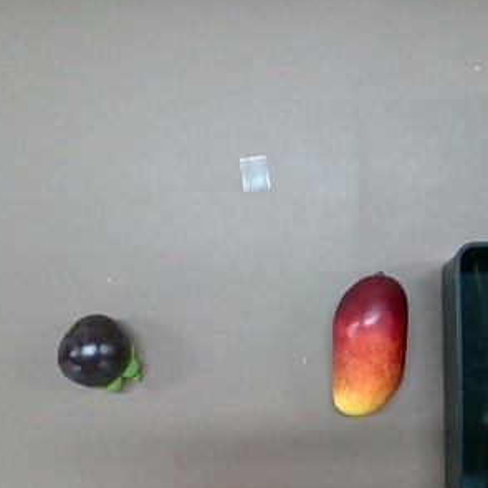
Q: When the dark-red-and-yellow fruit seen at (369, 344) is moved to the small pale square tag, is the motion up or down in the image?
A: Up.
Q: The small pale square tag doesn't move. Which way, right or left, does the dark-red-and-yellow fruit seen at (369, 344) need to travel in the image to reach it?
A: Left.
Q: Is the width of the dark-red-and-yellow fruit seen at (369, 344) greater than 10 cm? Yes or no?
A: No.
